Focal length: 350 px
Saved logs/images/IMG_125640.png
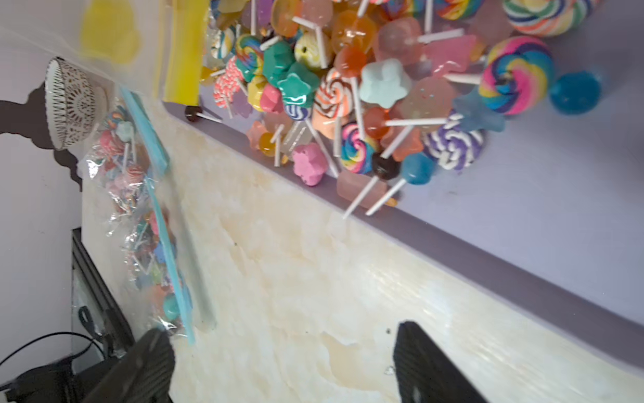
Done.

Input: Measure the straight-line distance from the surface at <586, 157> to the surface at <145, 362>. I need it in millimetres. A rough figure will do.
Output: 156
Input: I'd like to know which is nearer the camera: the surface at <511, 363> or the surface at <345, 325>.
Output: surface at <511, 363>
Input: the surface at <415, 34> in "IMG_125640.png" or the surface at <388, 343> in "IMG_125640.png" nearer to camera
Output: surface at <415, 34> in "IMG_125640.png"
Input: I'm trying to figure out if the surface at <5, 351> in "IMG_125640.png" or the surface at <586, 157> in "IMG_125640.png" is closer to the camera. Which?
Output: surface at <586, 157> in "IMG_125640.png"
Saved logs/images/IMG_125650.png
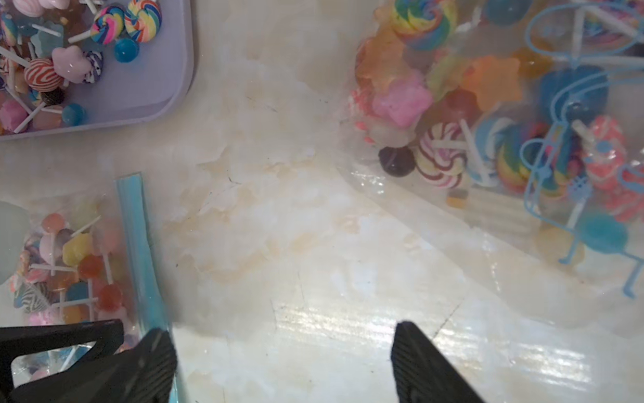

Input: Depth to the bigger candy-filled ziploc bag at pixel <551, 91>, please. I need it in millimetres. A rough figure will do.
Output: 142
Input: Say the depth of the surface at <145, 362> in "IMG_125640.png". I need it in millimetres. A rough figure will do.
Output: 83
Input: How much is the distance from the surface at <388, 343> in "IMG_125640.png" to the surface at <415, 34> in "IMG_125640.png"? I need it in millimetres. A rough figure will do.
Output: 153
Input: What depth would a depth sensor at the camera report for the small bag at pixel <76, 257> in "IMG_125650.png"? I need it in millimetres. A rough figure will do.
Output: 258
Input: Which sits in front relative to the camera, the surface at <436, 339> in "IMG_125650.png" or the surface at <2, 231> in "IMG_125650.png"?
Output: surface at <2, 231> in "IMG_125650.png"
